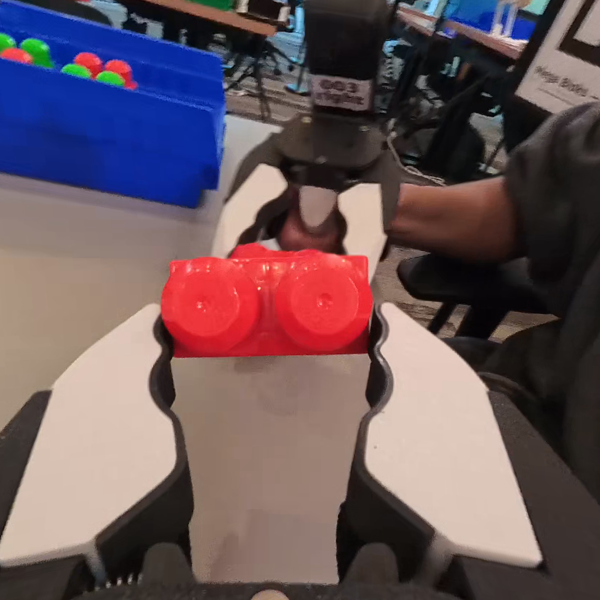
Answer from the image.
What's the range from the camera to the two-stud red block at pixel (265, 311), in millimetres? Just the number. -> 118
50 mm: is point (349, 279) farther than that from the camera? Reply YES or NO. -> YES
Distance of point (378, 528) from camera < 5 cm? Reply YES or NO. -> NO
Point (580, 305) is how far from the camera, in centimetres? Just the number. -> 37.8
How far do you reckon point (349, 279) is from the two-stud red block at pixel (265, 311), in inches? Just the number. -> 1.0
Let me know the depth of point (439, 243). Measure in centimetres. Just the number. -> 46.5
